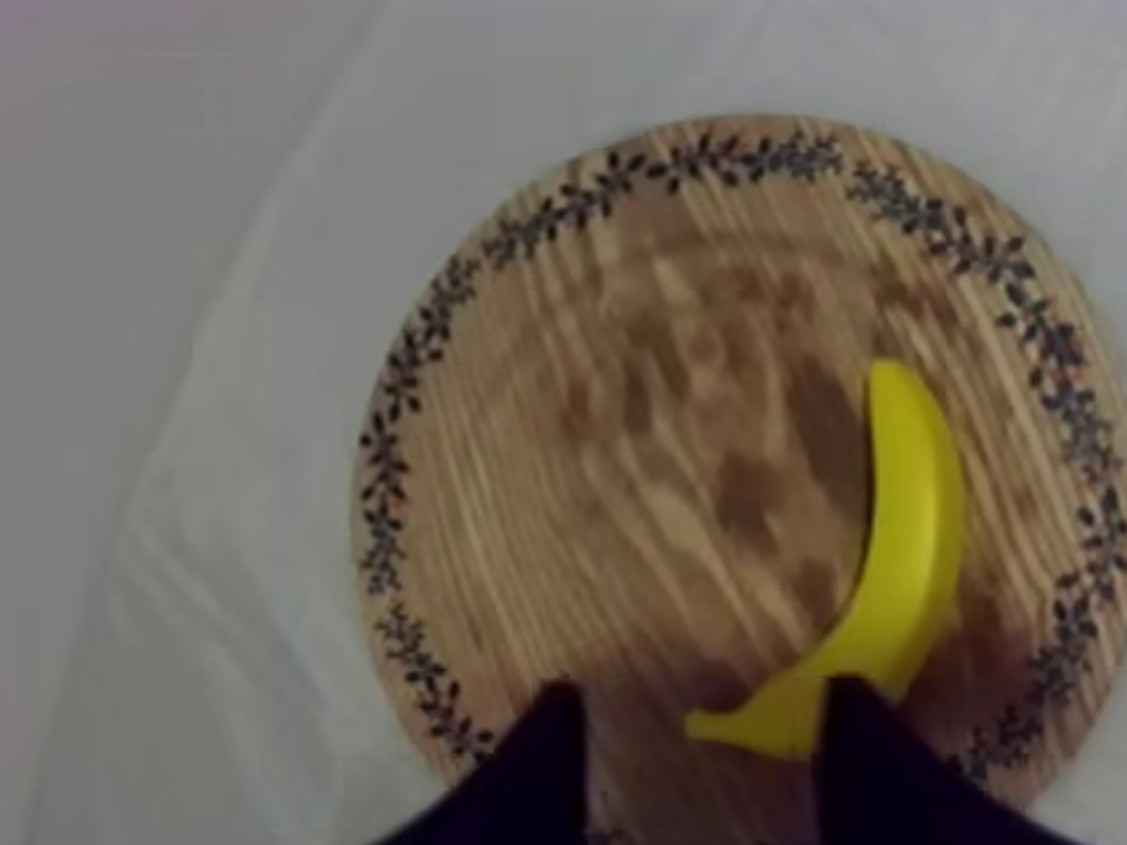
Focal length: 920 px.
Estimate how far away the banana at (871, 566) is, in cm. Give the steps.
Actual span ≈ 14.0 cm
Opposite edges: (773, 755), (946, 425)
Span in pixels = √((946 - 773)² + (755 - 425)²) = 373 px
Depth = focal length × actual span / span in pixels = 920 × 14.0 / 373 = 34.5 cm
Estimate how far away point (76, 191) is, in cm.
35.0
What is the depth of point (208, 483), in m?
0.45
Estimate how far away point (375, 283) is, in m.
0.43
